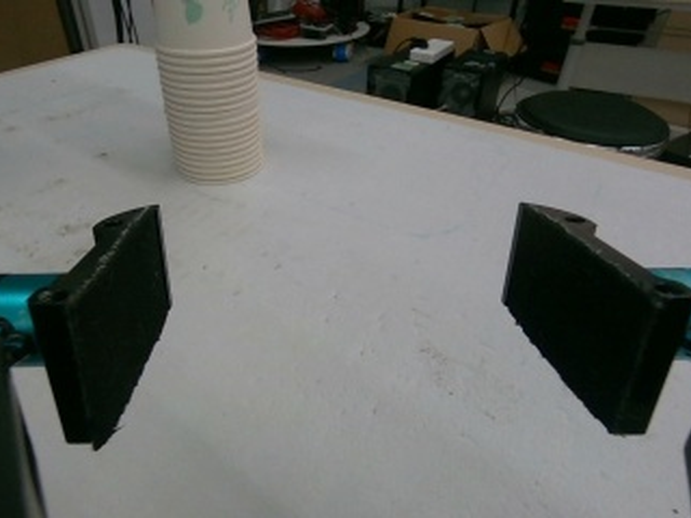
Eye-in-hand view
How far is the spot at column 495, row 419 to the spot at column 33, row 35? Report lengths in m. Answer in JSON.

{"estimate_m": 2.091}

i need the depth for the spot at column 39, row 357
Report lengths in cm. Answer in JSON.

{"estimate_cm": 7.3}

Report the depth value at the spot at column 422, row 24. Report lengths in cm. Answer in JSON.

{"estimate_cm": 248.6}

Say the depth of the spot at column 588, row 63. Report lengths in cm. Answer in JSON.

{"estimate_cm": 163.5}

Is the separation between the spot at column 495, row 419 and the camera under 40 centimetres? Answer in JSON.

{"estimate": true}

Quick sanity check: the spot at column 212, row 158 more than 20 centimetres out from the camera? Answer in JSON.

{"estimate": true}

